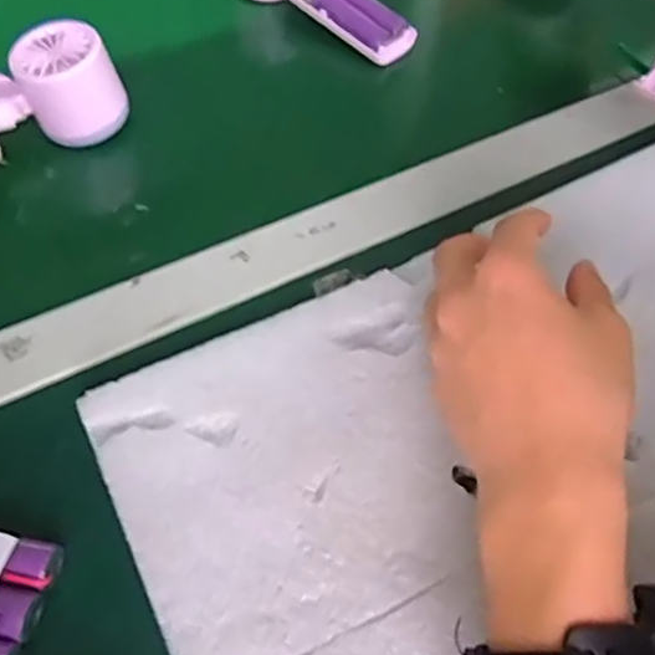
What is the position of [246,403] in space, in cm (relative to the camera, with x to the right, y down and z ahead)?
(-3.7, 3.4, 33.7)

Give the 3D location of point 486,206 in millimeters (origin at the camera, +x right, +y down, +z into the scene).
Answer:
(91, -69, 410)

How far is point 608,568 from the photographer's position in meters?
0.231

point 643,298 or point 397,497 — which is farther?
point 643,298

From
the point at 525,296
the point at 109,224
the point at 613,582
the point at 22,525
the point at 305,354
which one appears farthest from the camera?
the point at 109,224

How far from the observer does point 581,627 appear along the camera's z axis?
0.222 meters

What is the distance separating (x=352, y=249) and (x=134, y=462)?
16.6cm

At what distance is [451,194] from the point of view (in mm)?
430

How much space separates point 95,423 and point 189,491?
0.181 feet

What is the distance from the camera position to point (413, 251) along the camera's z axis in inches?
15.70

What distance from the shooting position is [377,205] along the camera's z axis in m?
0.418

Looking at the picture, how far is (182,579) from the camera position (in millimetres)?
295

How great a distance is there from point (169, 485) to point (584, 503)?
16.9cm

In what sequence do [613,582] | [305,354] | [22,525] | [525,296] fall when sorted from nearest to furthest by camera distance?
[613,582], [525,296], [22,525], [305,354]

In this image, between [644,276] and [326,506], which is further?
[644,276]

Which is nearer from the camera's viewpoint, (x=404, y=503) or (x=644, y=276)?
(x=404, y=503)

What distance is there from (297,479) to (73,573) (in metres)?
0.097

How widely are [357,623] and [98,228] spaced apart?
0.261 meters

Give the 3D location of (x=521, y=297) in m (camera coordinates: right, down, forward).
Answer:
(0.073, -0.012, 0.274)

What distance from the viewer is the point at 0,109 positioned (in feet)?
1.404

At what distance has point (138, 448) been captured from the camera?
324mm

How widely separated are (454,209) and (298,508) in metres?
0.207

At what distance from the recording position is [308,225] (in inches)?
16.30
